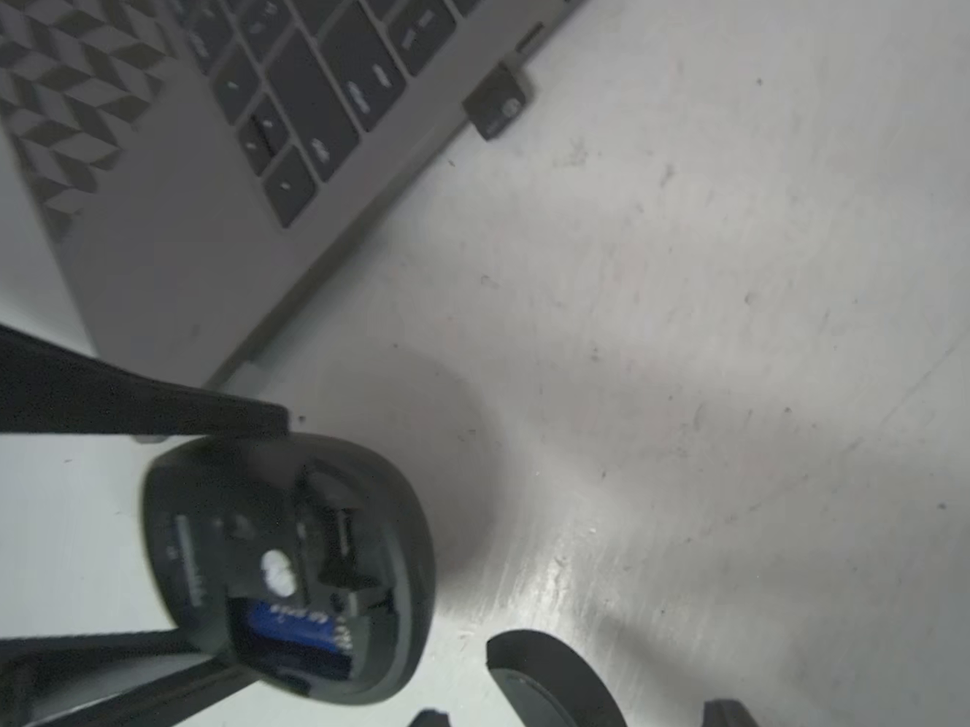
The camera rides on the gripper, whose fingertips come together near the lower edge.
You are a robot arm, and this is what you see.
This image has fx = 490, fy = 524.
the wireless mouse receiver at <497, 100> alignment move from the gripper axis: 1 centimeter left, then 10 centimeters up
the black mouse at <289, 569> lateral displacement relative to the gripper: 6 centimeters left
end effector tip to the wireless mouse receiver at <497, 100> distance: 14 centimeters
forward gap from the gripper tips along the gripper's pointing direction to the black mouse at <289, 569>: 4 centimeters
